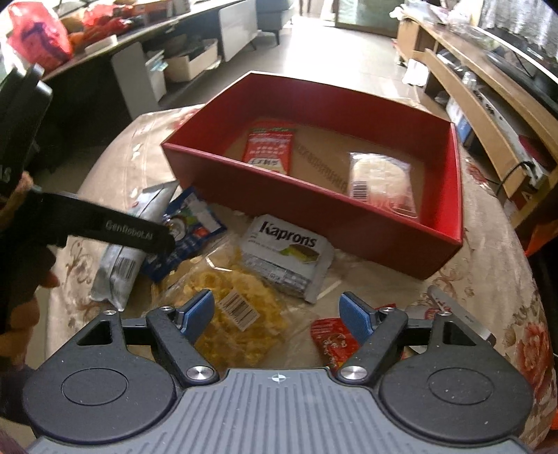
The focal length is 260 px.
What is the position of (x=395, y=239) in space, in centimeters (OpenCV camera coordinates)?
(8.8, 0.2, 18.3)

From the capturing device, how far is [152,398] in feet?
0.14

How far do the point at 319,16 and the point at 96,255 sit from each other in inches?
127.26

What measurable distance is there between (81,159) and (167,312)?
0.84 metres

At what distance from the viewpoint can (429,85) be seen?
0.70 metres

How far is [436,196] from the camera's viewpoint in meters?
0.24

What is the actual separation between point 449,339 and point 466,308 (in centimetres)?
16.8

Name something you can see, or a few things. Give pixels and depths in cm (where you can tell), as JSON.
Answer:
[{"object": "pale wrapped bun", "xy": [380, 178], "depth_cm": 21.9}, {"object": "dark counter", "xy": [87, 52]}, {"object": "small red packet", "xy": [331, 342], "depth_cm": 17.8}, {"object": "silver snack packet", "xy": [118, 265], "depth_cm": 18.7}, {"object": "blue packet", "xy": [188, 230], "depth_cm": 23.2}, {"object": "red box", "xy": [265, 181], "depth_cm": 19.8}]

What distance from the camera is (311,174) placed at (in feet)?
0.92

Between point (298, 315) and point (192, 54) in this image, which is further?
point (192, 54)

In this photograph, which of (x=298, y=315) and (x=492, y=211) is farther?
(x=492, y=211)

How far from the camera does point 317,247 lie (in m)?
0.22

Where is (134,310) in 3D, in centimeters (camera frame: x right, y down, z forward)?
(-13.1, 6.7, 20.3)

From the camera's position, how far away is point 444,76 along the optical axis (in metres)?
0.50

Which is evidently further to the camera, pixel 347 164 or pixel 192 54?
pixel 192 54

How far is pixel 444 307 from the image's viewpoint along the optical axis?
179mm

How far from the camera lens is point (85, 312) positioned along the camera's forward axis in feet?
0.66

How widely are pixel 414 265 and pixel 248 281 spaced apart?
0.450 ft
